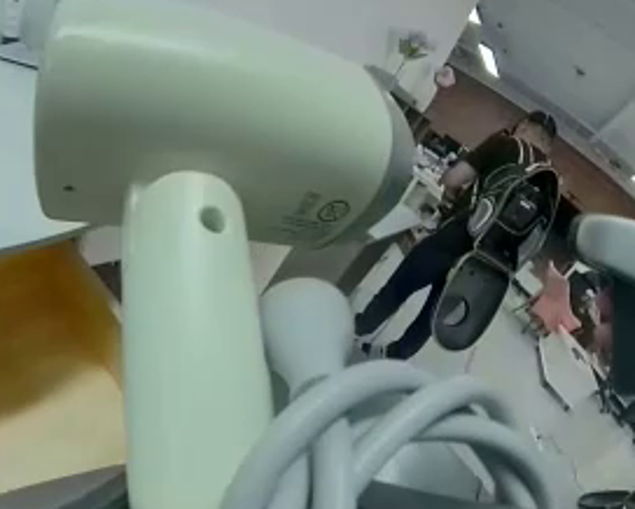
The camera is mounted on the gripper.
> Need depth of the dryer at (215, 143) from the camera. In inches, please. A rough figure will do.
4in
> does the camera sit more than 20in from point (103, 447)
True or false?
False
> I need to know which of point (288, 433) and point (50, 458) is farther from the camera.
Point (50, 458)
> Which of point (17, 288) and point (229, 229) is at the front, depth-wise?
Point (229, 229)
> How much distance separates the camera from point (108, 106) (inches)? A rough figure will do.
3in
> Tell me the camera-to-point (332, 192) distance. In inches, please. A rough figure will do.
5in
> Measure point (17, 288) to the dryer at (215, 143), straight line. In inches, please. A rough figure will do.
17in
